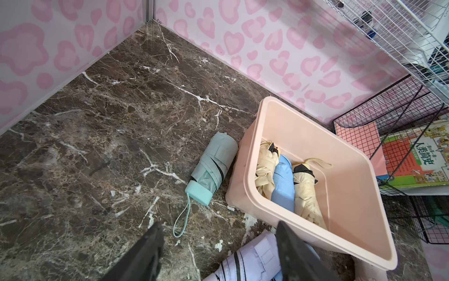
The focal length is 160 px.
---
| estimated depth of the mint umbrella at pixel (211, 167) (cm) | 33 |
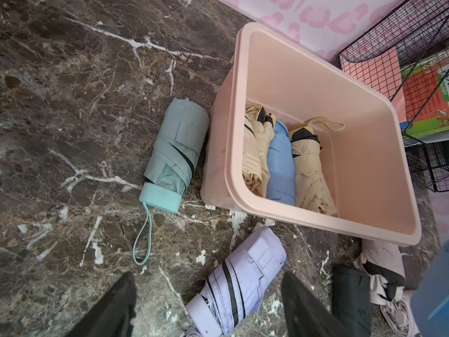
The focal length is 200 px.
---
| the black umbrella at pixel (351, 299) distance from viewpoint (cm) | 36 |
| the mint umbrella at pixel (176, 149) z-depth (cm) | 28 |
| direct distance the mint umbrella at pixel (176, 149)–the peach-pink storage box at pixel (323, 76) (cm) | 23 |
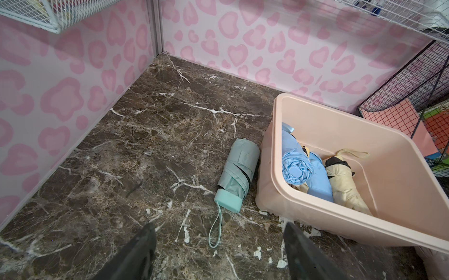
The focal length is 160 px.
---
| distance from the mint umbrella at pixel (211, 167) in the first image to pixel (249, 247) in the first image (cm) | 16 |
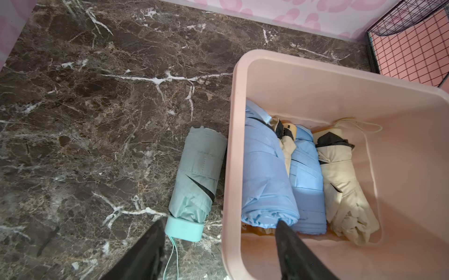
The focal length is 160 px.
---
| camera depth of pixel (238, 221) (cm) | 12 |
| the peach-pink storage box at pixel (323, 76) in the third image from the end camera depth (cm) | 30 |
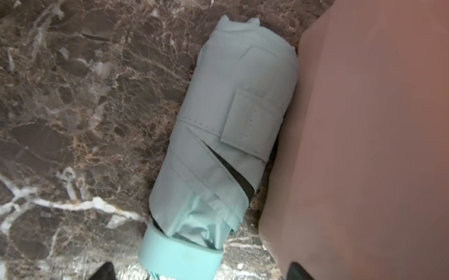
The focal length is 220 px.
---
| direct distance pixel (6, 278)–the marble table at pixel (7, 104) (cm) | 10 |
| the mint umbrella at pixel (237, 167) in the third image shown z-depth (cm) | 35 |
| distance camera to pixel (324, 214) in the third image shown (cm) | 24 |
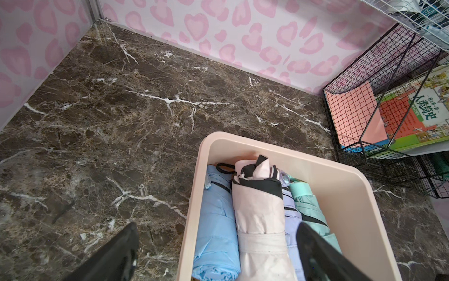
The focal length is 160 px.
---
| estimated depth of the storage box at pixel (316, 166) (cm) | 29 |
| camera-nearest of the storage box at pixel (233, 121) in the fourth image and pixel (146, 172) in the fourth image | storage box at pixel (233, 121) in the fourth image |
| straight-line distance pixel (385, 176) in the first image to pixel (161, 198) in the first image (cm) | 63 |
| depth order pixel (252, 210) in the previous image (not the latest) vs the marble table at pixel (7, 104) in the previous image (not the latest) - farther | pixel (252, 210) in the previous image (not the latest) |
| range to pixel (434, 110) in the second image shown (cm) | 51 |
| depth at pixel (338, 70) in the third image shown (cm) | 55 |
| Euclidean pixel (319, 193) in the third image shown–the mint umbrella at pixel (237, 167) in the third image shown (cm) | 18 |
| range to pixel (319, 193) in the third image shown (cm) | 34 |
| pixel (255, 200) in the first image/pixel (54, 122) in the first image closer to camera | pixel (255, 200) in the first image |
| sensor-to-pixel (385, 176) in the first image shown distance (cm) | 47 |
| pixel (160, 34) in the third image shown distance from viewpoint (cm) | 56 |
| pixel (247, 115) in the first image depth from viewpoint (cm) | 49 |
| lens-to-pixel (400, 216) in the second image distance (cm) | 30 |
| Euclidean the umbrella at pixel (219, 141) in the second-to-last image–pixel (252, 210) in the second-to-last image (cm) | 8 |
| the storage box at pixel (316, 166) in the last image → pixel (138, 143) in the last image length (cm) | 35 |
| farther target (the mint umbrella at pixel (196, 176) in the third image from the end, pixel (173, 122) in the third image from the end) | pixel (173, 122) in the third image from the end |
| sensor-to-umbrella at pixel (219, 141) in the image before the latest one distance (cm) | 13 |
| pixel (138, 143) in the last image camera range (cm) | 34 |
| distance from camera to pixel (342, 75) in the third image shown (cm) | 56 |
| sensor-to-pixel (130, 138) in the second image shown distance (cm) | 29 |
